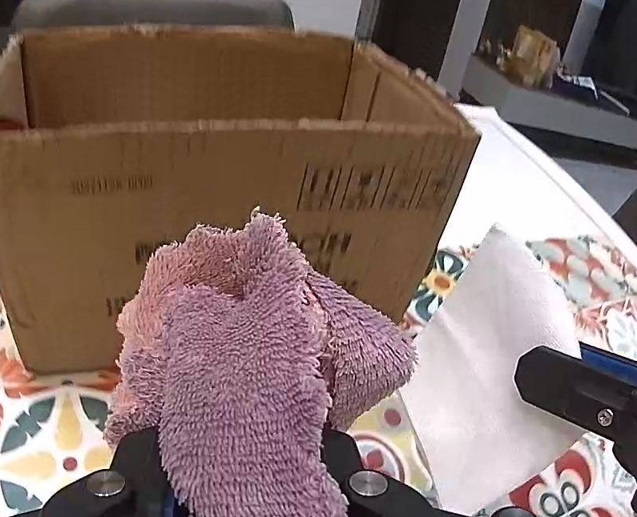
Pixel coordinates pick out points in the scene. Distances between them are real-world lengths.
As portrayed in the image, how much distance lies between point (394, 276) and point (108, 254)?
152mm

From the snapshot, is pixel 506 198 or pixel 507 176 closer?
pixel 506 198

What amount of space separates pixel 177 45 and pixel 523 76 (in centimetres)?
234.9

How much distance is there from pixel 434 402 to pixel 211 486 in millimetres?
136

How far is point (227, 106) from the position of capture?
31.9cm

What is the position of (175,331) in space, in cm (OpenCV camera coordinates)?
(-3.0, 1.5, 9.9)

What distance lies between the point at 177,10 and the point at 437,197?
463mm

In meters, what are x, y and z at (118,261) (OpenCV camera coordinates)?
(-0.086, 0.001, 0.200)

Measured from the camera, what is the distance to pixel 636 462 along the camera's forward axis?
87 mm

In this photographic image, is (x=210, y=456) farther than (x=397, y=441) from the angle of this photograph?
No

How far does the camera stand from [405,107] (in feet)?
0.938

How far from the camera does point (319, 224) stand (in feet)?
0.738

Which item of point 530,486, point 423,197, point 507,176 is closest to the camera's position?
point 423,197

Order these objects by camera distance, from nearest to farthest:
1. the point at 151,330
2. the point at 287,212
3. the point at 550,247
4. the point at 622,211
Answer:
the point at 151,330, the point at 287,212, the point at 550,247, the point at 622,211

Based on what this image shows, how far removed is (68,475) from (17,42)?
243 millimetres

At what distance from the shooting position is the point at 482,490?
0.542ft

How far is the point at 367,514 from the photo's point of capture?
7.2cm

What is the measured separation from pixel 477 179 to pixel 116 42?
0.398 meters

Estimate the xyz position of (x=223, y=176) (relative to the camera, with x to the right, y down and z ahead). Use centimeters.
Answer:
(-3.7, -3.3, 19.0)

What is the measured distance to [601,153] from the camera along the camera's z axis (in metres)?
2.675

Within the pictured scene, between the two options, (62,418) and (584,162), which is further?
(584,162)

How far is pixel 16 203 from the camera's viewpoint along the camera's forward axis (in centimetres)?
16.3

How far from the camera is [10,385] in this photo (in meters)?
0.228
